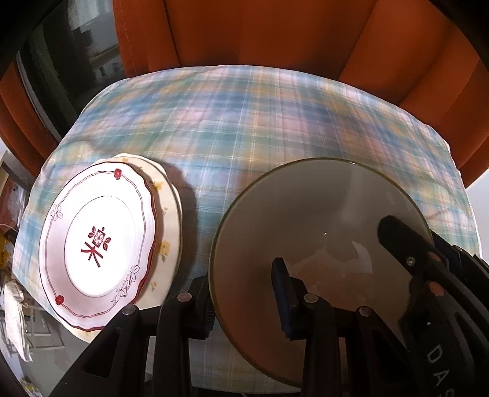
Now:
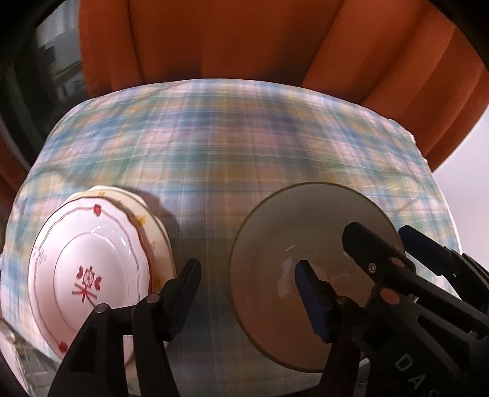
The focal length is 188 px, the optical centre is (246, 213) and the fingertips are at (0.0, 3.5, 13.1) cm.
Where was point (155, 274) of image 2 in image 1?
[161, 238]
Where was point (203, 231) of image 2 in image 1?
[220, 206]
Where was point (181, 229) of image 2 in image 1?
[198, 203]
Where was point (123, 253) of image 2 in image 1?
[135, 216]
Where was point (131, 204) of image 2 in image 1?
[151, 171]
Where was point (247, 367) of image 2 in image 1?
[239, 357]
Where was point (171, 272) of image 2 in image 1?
[177, 240]
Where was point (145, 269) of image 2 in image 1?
[151, 231]
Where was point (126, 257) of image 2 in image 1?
[137, 220]
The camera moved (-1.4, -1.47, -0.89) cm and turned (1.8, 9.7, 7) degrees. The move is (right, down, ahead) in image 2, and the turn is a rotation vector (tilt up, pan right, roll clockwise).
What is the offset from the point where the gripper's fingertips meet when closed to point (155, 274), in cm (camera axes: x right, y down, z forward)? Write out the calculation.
Match in image 1: (161, 238)
Lens distortion: too large to triangulate
Estimated depth ~ 13.4 cm
Right of the camera ~ -7.4 cm
Down from the camera ~ 4.9 cm
From the fingertips = (right, down, depth) - fingertips = (-7.4, 4.9, 13.4) - (0.0, 3.5, 13.1) = (-7.4, 1.4, 0.3) cm
Between the fingers? no
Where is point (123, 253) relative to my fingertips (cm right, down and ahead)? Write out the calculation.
Match in image 1: (135, 216)
Lens distortion: too large to triangulate
Estimated depth ~ 13.7 cm
Right of the camera ~ -10.8 cm
Down from the camera ~ 3.5 cm
From the fingertips = (right, down, depth) - fingertips = (-10.8, 3.5, 13.7) - (0.0, 3.5, 13.1) = (-10.8, 0.0, 0.6) cm
Between the fingers? no
